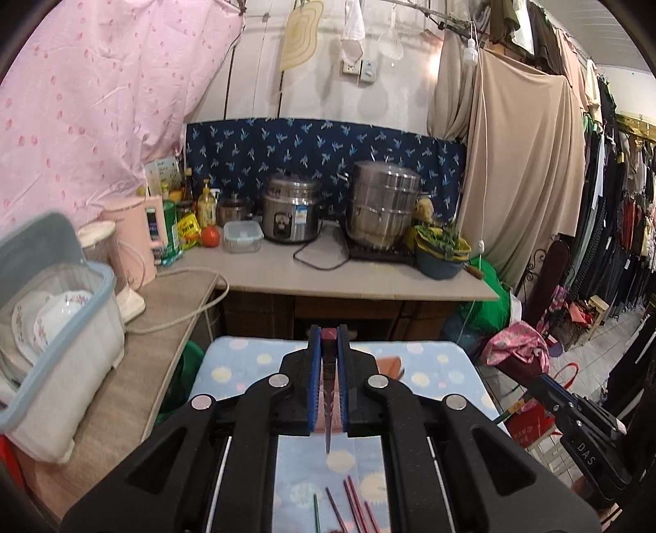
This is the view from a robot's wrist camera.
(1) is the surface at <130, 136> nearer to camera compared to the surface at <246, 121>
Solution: yes
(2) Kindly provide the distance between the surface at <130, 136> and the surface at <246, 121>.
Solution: approx. 56.7 cm
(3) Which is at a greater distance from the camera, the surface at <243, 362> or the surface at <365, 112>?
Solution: the surface at <365, 112>
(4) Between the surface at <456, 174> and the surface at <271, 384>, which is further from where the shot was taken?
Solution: the surface at <456, 174>
